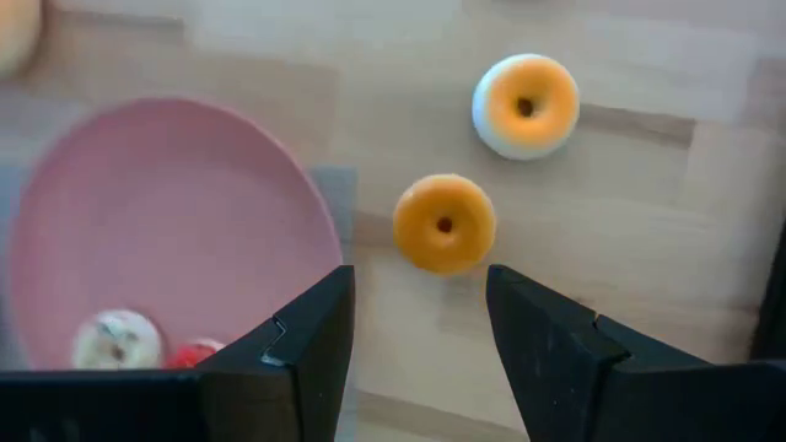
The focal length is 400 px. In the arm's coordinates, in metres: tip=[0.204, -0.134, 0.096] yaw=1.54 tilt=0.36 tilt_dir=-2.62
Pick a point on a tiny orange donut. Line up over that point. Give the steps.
Tiny orange donut: at (443, 216)
Where the gripper would land: (447, 247)
Error right in the image ≈ -0.001 m
Error up in the image ≈ 0.014 m
Image right, in the arm's axes = (cos(yaw), sin(yaw)) = (cos(1.54), sin(1.54)) = (0.031, 1.000)
Image up, in the arm's axes = (-sin(yaw), cos(yaw)) = (-1.000, 0.031)
Move = error right × image right + error up × image up = -0.001 × (0.031, 1.000) + 0.014 × (-1.000, 0.031) = (-0.014, -0.001) m
Target = tip + move = (0.204, -0.134) + (-0.014, -0.001) = (0.190, -0.135) m
Length of the move = √((-0.014)² + (-0.001)²) = 0.014 m
Lined up before moving (within 0.02 m)? 0.014 < 0.02, so yes
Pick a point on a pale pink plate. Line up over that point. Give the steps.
Pale pink plate: at (173, 226)
Where the gripper would land: (447, 247)
Error right in the image ≈ -0.156 m
Error up in the image ≈ 0.006 m
Image right, in the arm's axes = (cos(yaw), sin(yaw)) = (cos(1.54), sin(1.54)) = (0.031, 1.000)
Image up, in the arm's axes = (-sin(yaw), cos(yaw)) = (-1.000, 0.031)
Move = error right × image right + error up × image up = -0.156 × (0.031, 1.000) + 0.006 × (-1.000, 0.031) = (-0.011, -0.156) m
Target = tip + move = (0.204, -0.134) + (-0.011, -0.156) = (0.193, -0.290) m
Length of the move = √((-0.011)² + (-0.156)²) = 0.156 m
Lined up before moving (within 0.02 m)? 0.156 ≥ 0.02, so no
